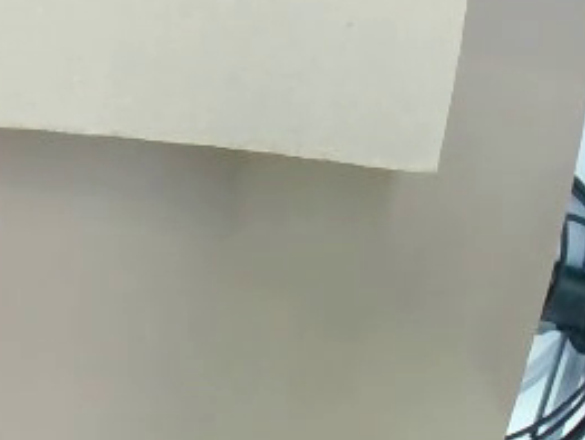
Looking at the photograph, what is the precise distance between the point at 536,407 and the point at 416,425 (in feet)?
0.615

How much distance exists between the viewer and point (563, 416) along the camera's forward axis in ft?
1.775

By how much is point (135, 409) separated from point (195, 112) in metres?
0.193

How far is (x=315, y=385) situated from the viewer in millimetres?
403

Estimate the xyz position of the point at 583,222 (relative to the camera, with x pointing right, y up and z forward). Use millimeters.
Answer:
(200, 3, 532)

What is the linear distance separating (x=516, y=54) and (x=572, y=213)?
0.196 metres

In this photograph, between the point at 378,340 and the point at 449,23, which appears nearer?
the point at 449,23

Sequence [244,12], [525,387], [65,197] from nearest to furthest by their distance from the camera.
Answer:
[244,12], [65,197], [525,387]

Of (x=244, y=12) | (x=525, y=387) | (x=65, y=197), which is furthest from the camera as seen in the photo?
(x=525, y=387)

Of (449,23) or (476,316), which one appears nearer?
(449,23)

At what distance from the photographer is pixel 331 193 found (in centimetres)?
38.1

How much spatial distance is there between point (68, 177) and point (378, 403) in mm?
193

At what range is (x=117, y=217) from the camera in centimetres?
37.5

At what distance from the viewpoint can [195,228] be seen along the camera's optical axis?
379 millimetres

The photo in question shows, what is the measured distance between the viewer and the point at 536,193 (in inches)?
15.34

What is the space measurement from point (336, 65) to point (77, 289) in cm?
18.5

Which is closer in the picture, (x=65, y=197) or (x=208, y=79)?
(x=208, y=79)

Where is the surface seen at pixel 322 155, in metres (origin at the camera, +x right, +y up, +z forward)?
(0.010, 0.022, 0.273)

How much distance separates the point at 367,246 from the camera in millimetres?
389

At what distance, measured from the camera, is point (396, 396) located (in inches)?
16.08

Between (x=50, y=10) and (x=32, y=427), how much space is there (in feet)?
0.773

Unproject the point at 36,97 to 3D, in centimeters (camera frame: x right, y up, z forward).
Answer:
(-8.4, 4.3, 25.9)

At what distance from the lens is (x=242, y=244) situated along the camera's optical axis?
383mm
